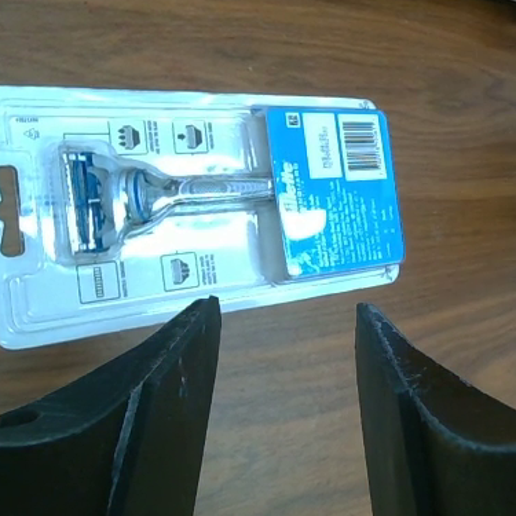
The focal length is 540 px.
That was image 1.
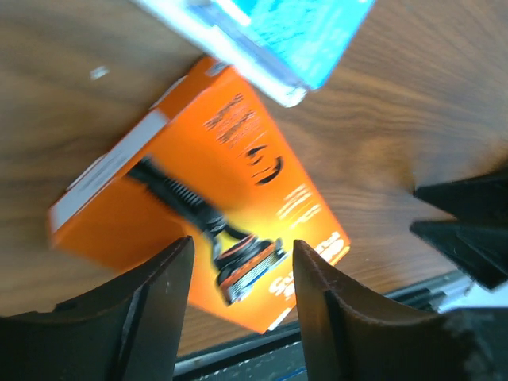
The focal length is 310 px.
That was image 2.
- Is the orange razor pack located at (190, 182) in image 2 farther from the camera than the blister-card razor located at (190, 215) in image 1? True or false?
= false
